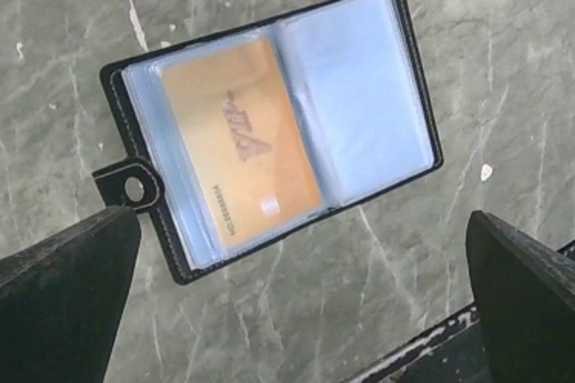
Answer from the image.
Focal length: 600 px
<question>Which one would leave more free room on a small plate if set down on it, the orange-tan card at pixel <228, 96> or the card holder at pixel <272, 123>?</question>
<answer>the orange-tan card</answer>
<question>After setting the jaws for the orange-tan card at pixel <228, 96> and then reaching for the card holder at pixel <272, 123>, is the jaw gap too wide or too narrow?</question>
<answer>too narrow</answer>
